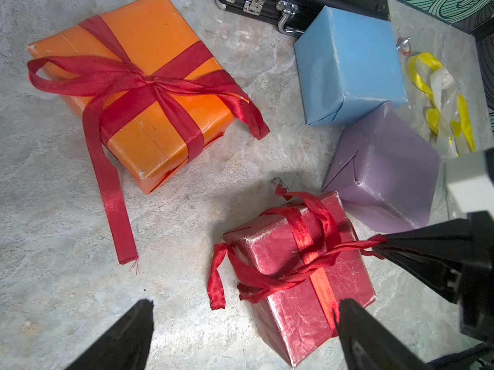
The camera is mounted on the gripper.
With sorted(objs, key=lambda o: -o.x), would the lilac box located at x=386, y=165 appear after or before a detection at the image's centre column? -> Before.
Would you need to add to the lilac box located at x=386, y=165's x-coordinate to reach the centre's x? -> No.
